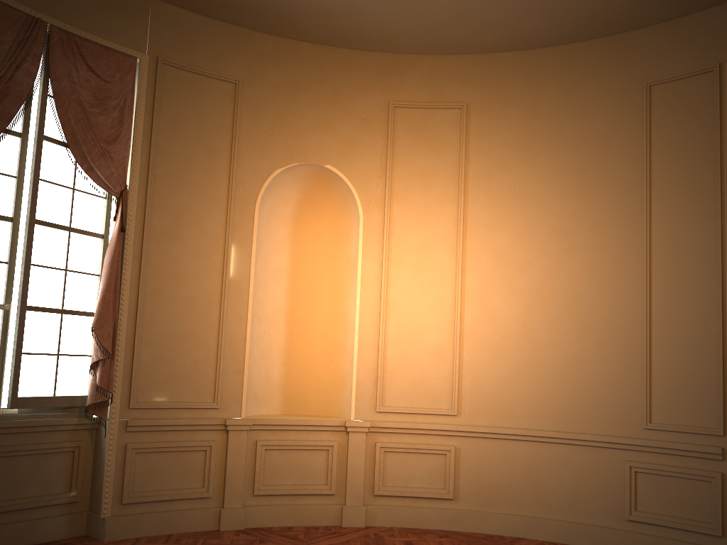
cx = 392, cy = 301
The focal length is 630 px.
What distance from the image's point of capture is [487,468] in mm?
5380

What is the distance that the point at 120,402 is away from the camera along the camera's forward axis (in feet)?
15.7

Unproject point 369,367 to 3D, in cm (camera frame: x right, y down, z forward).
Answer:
(-20, 58, 554)

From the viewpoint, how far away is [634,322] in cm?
504

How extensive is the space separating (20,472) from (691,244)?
5227 mm

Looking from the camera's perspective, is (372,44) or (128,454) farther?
(372,44)

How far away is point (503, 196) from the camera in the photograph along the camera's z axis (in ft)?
18.4

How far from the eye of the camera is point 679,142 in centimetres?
497

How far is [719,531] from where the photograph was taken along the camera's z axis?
448 cm

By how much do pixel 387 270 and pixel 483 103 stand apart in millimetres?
1759

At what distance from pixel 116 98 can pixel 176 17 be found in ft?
3.12

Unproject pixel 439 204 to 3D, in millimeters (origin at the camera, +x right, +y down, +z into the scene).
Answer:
(427, -875, 5687)

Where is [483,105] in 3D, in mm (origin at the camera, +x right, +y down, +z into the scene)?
(830, -1785, 5726)

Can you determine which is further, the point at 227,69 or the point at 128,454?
the point at 227,69

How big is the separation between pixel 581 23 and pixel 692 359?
113 inches

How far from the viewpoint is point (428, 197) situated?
5.70 m

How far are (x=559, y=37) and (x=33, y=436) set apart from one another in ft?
17.3

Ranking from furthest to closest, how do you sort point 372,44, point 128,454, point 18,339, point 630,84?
point 372,44, point 630,84, point 128,454, point 18,339

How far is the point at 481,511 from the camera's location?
17.6 feet

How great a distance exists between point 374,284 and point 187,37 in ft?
8.50

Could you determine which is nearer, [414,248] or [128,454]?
[128,454]

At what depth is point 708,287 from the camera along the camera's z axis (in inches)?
186

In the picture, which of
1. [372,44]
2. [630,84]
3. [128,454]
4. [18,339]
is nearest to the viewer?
[18,339]
